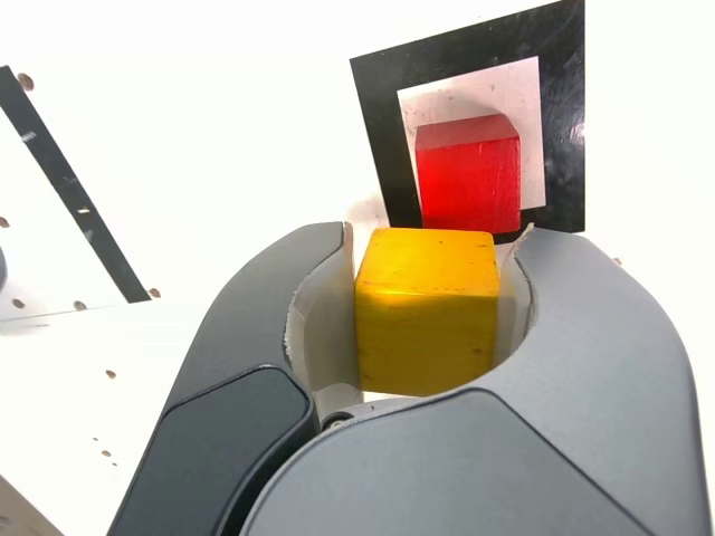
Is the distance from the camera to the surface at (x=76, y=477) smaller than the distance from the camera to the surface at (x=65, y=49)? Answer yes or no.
No
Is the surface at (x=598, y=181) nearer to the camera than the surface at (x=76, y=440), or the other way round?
surface at (x=598, y=181)
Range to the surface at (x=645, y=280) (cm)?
23.1
